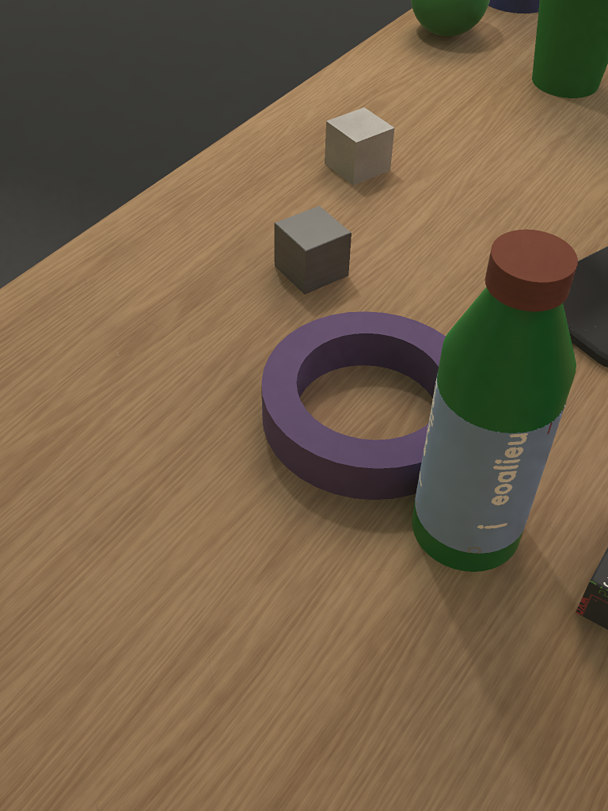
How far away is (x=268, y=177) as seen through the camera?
63.7cm

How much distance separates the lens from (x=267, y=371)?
472mm

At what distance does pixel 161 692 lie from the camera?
37.7 centimetres

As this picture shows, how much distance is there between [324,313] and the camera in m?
0.540

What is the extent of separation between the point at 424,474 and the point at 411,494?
50mm

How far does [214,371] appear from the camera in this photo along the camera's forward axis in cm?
50.5

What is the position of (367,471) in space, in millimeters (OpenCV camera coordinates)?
(30, 31, 431)

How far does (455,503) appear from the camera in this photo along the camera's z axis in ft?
1.275

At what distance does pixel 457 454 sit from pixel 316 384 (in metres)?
0.145

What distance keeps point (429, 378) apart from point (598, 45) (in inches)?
14.02

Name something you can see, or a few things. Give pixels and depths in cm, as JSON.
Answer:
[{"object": "block", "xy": [312, 249], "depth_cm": 53.0}]

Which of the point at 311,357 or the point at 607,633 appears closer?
the point at 607,633

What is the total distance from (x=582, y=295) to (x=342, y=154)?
0.194 meters

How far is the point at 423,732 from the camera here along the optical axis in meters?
0.367

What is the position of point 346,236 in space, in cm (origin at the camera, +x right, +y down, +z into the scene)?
(2.5, -9.9, 54.0)

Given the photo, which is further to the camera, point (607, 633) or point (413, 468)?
point (413, 468)

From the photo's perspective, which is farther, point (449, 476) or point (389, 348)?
point (389, 348)

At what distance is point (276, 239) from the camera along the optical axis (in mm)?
552
